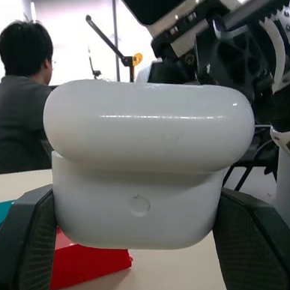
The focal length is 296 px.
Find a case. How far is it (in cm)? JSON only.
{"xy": [147, 164], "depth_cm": 7.7}
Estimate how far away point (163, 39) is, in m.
0.169
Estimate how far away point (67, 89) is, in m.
0.079
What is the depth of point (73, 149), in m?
0.076
